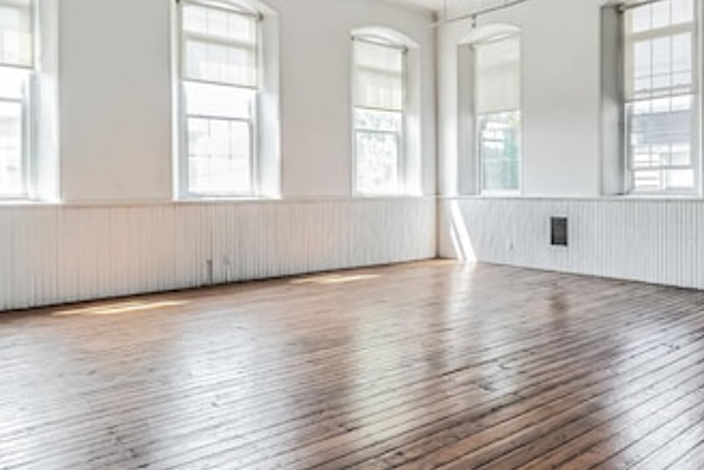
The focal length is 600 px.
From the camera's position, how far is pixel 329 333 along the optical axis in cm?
486

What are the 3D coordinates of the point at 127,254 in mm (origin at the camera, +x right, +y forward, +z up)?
(-2255, 6999, -176)

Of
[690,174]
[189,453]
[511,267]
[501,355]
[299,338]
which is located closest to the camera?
[189,453]

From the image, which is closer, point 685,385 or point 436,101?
point 685,385

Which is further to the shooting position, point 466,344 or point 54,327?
point 54,327

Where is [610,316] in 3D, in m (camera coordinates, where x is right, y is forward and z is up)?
(2.25, 4.94, -0.71)

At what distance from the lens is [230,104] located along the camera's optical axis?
7742 mm

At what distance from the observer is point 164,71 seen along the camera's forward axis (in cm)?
701

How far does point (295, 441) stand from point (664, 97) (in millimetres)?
5937

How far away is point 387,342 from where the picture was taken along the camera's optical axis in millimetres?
4506

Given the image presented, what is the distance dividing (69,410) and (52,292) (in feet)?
11.4

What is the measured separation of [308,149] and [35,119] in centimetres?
290

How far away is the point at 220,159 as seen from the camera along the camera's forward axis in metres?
7.72

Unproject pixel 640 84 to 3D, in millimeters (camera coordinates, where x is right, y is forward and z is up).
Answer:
(3566, 6819, 1858)

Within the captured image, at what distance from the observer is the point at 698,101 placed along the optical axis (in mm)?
6066

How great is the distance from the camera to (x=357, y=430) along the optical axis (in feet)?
9.62

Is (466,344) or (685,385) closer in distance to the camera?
(685,385)

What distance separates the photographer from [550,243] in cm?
780

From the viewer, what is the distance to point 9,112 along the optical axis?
21.5ft

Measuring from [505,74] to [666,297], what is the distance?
4.25 metres

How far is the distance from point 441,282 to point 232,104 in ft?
11.0

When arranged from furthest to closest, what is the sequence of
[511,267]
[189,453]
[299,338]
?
[511,267] → [299,338] → [189,453]

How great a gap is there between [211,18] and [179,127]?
53.9 inches
